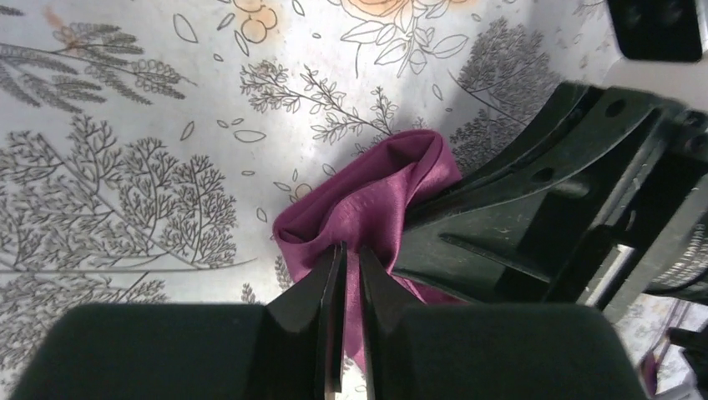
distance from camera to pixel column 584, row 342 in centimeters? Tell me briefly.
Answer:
About 3.2 centimetres.
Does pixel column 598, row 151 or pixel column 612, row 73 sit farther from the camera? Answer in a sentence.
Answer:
That's pixel column 612, row 73.
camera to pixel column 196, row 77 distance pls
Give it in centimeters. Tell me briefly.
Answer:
Depth: 11.7 centimetres.
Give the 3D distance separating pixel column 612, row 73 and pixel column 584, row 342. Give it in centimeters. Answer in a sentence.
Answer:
They're about 24.0 centimetres apart.
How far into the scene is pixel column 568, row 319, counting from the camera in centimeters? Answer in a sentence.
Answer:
The camera is 3.3 centimetres from pixel column 568, row 319.
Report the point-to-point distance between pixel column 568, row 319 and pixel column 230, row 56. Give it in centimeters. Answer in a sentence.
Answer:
My estimate is 12.2 centimetres.
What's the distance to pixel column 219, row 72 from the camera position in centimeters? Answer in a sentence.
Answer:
I'd say 11.9 centimetres.
